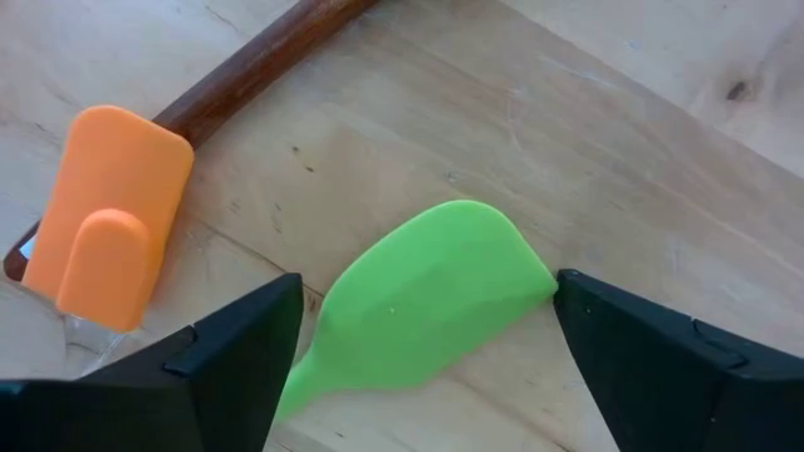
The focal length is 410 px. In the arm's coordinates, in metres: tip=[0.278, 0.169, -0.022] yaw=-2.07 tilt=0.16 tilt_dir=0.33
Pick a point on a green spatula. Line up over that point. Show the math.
Green spatula: at (421, 301)
Spot straight below the gripper: (438, 293)
Offset right in the image ≈ -0.005 m
Offset up in the image ≈ 0.002 m
Image right, in the arm's axes = (cos(yaw), sin(yaw)) = (cos(-2.07), sin(-2.07)) = (-0.479, -0.878)
Image up, in the arm's axes = (-sin(yaw), cos(yaw)) = (0.878, -0.479)
Move = offset right * image right + offset up * image up = -0.005 * (-0.479, -0.878) + 0.002 * (0.878, -0.479) = (0.004, 0.003) m
New position = tip + move = (0.278, 0.169) + (0.004, 0.003) = (0.282, 0.172) m
Length of the move = sqrt(0.004^2 + 0.003^2) = 0.005 m
Already lined up (within 0.02 m)? 0.005 < 0.02, so yes
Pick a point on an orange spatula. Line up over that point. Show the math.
Orange spatula: at (108, 215)
Spot straight below the gripper: (438, 293)
Offset right in the image ≈ -0.077 m
Offset up in the image ≈ 0.023 m
Image right, in the arm's axes = (cos(yaw), sin(yaw)) = (cos(-2.07), sin(-2.07)) = (-0.479, -0.878)
Image up, in the arm's axes = (-sin(yaw), cos(yaw)) = (0.878, -0.479)
Move = offset right * image right + offset up * image up = -0.077 * (-0.479, -0.878) + 0.023 * (0.878, -0.479) = (0.057, 0.057) m
New position = tip + move = (0.278, 0.169) + (0.057, 0.057) = (0.335, 0.226) m
Length of the move = sqrt(0.057^2 + 0.057^2) = 0.081 m
Already lined up (within 0.02 m)? 0.081 >= 0.02, so no
